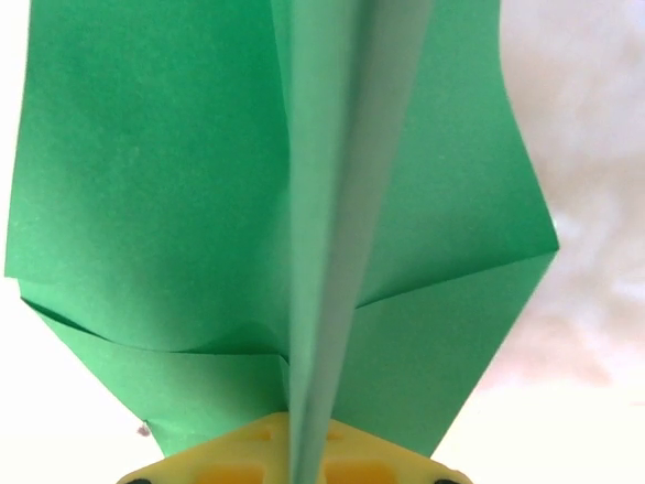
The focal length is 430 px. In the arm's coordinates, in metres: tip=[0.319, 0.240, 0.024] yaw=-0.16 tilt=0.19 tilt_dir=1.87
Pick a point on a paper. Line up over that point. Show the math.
Paper: at (228, 176)
Spot straight below the gripper: (298, 416)
Offset right in the picture ≈ -0.015 m
Offset up in the picture ≈ 0.053 m
Picture right, in the arm's axes = (cos(yaw), sin(yaw)) = (cos(-0.16), sin(-0.16)) = (0.987, -0.159)
Picture up, in the arm's axes = (-sin(yaw), cos(yaw)) = (0.159, 0.987)
Move = offset right × picture right + offset up × picture up = -0.015 × (0.987, -0.159) + 0.053 × (0.159, 0.987) = (-0.006, 0.055) m
Target = tip + move = (0.319, 0.240) + (-0.006, 0.055) = (0.313, 0.295) m
Distance to move = √((-0.006)² + 0.055²) = 0.055 m
Lined up already (within 0.02 m)? 0.055 ≥ 0.02, so no
